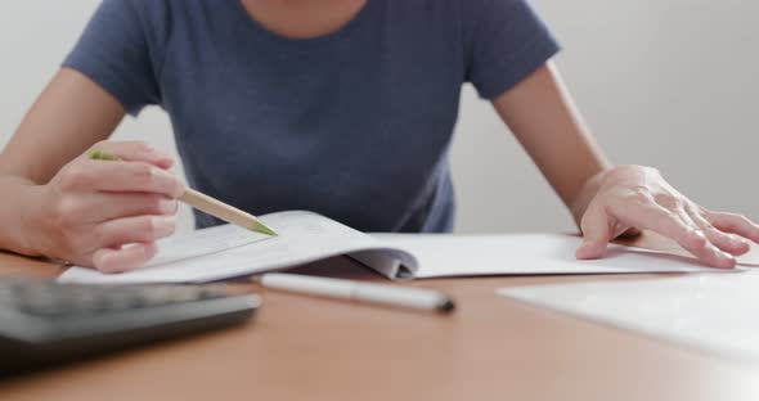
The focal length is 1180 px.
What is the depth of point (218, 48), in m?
1.182
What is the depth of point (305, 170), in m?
1.159
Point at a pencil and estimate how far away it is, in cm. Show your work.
Position in the image: (207, 203)
Edges: (90, 152), (275, 234)
Size in pixels = √((275 - 90)² + (234 - 152)²) = 202 px
Physical size ≈ 13.7 cm
Depth = focal length · physical size / size in pixels = 1180 · 13.7 / 202 = 80.0 cm
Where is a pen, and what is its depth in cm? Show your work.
Position in the image: (359, 291)
Edges: (254, 278), (454, 303)
Size in pixels = √((454 - 254)² + (303 - 278)²) = 202 px
Physical size ≈ 12.2 cm
Depth = focal length · physical size / size in pixels = 1180 · 12.2 / 202 = 71.3 cm
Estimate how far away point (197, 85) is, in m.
1.172
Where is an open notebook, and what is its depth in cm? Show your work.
Position in the image: (373, 252)
Edges: (64, 273), (703, 267)
Size in pixels = √((703 - 64)² + (273 - 267)²) = 639 px
Physical size ≈ 45.4 cm
Depth = focal length · physical size / size in pixels = 1180 · 45.4 / 639 = 83.8 cm
